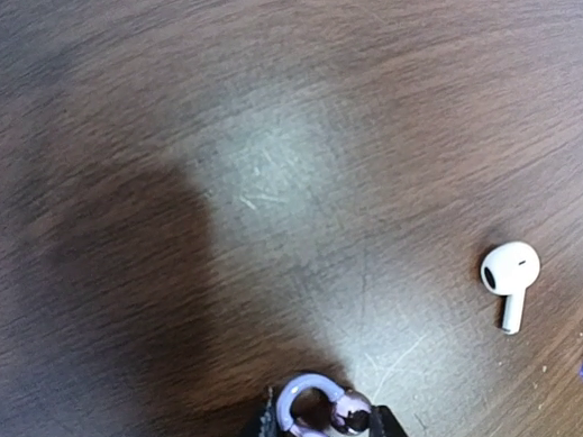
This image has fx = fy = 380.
**What distance is the bluish-purple earbud located at (320, 424) from the camera at? Use inches.**
From the lens, the bluish-purple earbud located at (320, 424) is about 3.8 inches away.

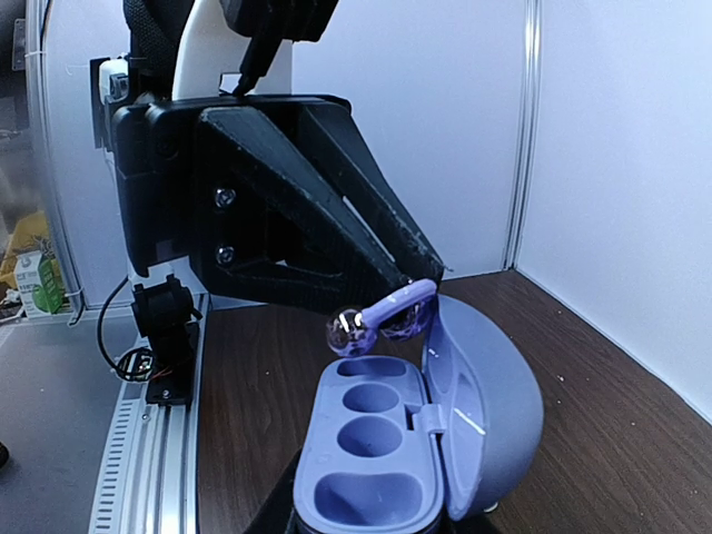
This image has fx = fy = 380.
**What distance is the open charging case located at (362, 444) from the camera at? Use inches.**
From the lens, the open charging case located at (362, 444) is about 3.0 inches away.

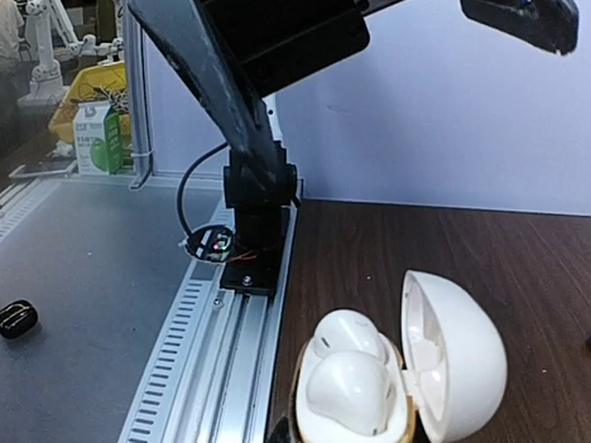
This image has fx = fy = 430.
**What distance is the table located at (538, 275) from the camera at? Use inches.**
From the lens, the table located at (538, 275) is about 21.1 inches away.

